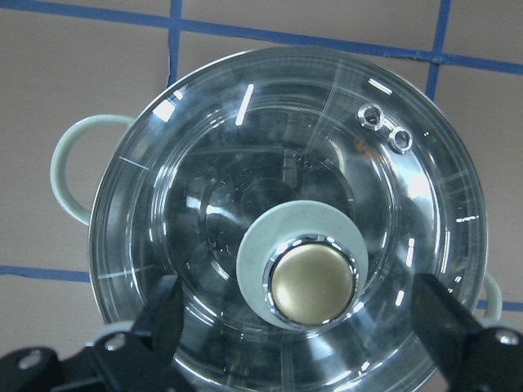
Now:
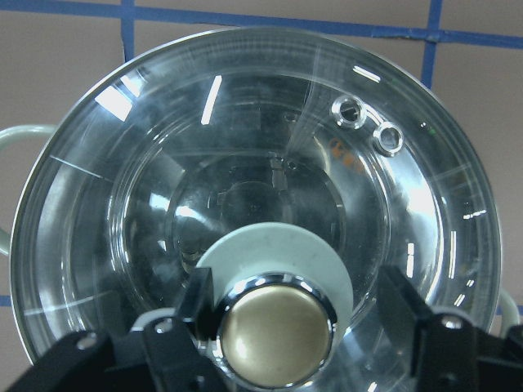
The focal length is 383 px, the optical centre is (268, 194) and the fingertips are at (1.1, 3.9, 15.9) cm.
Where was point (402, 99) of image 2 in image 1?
[411, 109]
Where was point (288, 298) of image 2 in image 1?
[321, 254]
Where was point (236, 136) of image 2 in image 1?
[263, 136]
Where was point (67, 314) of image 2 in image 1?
[125, 280]
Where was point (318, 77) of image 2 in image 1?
[338, 88]
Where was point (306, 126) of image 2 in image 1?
[323, 129]
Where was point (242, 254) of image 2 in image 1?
[283, 224]
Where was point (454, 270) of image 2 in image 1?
[446, 266]
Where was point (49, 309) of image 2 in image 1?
[114, 275]
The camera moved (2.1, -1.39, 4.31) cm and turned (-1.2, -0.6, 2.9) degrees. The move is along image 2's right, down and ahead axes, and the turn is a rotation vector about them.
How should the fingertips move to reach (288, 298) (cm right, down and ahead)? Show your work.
Match in image 1: (321, 254)
Lens distortion: small
With the camera's turn undone = (321, 254) rotated by (1.2, 0.6, -2.9) degrees = (328, 243)
Disparity in y = 243 - 298 = -55 px
Pixels from centre = 243 - 194 = 49 px
Depth = (focal length * move down - pixels from centre * move ahead) / disparity = (383 * (-1.39) - 49 * 4.31) / (-55) = (-532.37 - 211.19) / (-55) = -743.56 / (-55) = 13.5 cm
Right of the camera = (x - centre x) * depth / focal length = (288 - 268) * 13.5 / 383 = 0.7 cm
Down from the camera = (y - centre y) * depth / focal length = (298 - 194) * 13.5 / 383 = 3.7 cm
From the fingertips = (right, down, depth) - fingertips = (0.7, 3.7, 13.5) - (1.1, 3.9, 15.9) = (-0.4, -0.2, -2.4) cm
Would the fingertips close on that exact spot? yes
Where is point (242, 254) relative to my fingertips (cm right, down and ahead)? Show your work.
Match in image 1: (283, 224)
Lens distortion: small
With the camera's turn undone = (283, 224) rotated by (1.2, 0.6, -2.9) degrees = (288, 215)
Disparity in x = 288 - 242 = 46 px
Pixels from centre = 288 - 268 = 20 px
Depth = (focal length * move right - pixels from centre * move ahead) / disparity = (383 * 2.1 - 20 * 4.31) / 46 = (804.3 - 86.2) / 46 = 718.1 / 46 = 15.6 cm
Right of the camera = (x - centre x) * depth / focal length = (242 - 268) * 15.6 / 383 = -1.1 cm
Down from the camera = (y - centre y) * depth / focal length = (254 - 194) * 15.6 / 383 = 2.4 cm
From the fingertips = (right, down, depth) - fingertips = (-1.1, 2.4, 15.6) - (1.1, 3.9, 15.9) = (-2.2, -1.5, -0.3) cm
Would the fingertips close on that exact spot? maybe
